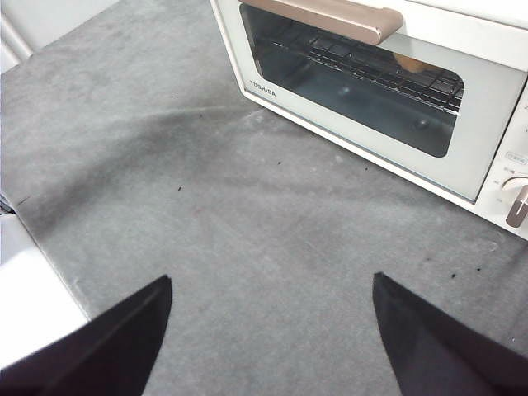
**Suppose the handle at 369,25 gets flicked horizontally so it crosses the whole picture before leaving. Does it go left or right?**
left

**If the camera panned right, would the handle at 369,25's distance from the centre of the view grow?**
no

